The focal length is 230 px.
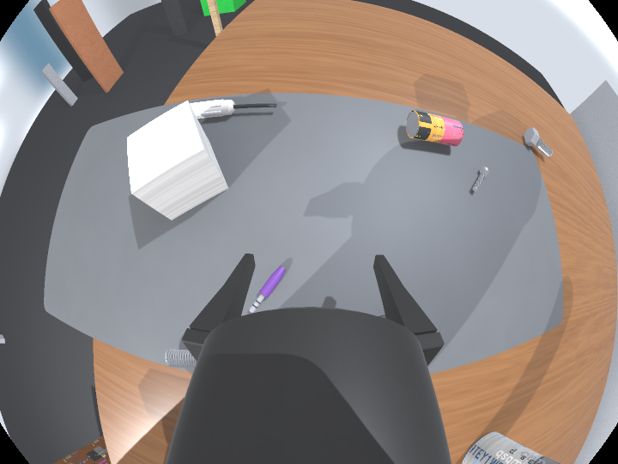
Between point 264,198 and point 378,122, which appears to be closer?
point 264,198

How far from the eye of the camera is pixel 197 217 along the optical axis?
0.15 m

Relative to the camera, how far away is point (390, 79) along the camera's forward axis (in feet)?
0.67

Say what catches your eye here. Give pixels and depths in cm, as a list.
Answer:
- battery (433, 128): 15.8 cm
- screwdriver (221, 107): 16.6 cm
- bolt (482, 173): 16.8 cm
- plug (269, 287): 13.6 cm
- cube (173, 163): 10.7 cm

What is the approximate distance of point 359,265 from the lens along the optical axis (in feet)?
0.49

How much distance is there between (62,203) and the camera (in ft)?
0.50

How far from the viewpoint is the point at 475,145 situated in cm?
18.5

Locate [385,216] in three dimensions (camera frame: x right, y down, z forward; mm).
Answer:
(56, -12, 158)

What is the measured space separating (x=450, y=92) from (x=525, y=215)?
0.17 metres

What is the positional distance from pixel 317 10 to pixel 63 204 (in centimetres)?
47.9

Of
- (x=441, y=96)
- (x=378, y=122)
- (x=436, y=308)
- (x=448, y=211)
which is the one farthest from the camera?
(x=441, y=96)

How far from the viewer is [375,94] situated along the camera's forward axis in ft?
0.64

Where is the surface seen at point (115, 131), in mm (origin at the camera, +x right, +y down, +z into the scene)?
(-226, -118, 176)

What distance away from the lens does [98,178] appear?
6.29 inches

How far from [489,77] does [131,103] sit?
2.02 m

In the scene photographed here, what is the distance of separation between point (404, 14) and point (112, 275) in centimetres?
63.5

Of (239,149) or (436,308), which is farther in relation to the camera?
(239,149)

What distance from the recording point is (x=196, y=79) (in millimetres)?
197
